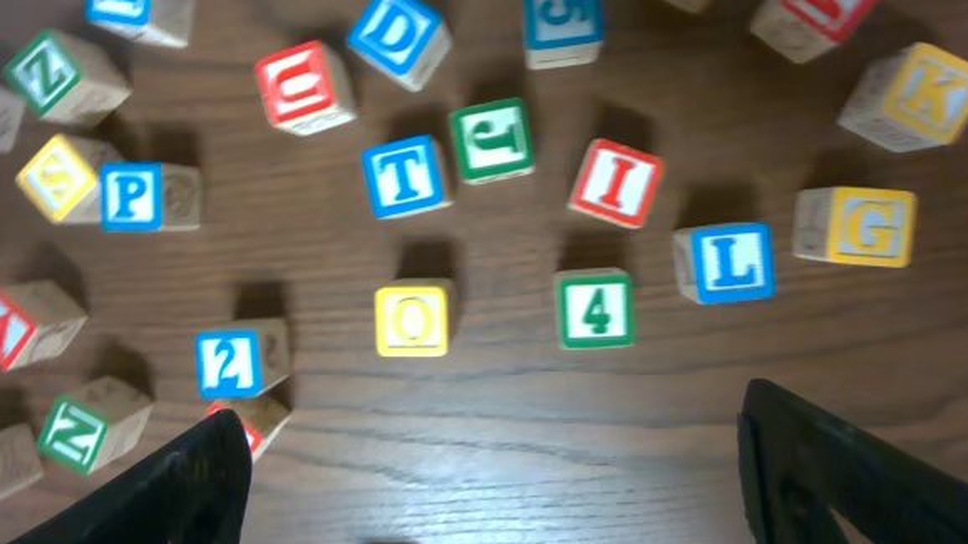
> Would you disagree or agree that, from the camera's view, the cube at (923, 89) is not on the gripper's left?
agree
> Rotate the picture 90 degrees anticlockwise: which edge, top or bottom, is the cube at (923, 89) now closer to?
top
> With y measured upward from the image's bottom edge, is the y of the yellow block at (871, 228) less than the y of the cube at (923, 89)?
yes
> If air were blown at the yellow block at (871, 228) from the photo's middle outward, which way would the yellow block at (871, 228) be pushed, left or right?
right
